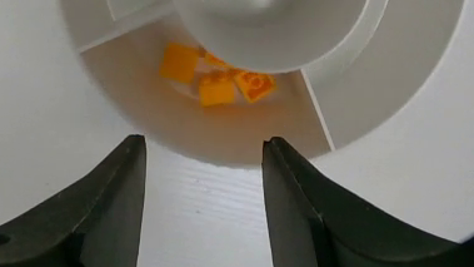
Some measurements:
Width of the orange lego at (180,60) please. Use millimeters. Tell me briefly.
The width of the orange lego at (180,60) is 17 millimetres.
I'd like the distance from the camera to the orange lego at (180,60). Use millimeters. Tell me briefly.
Looking through the camera, the orange lego at (180,60) is about 241 millimetres away.
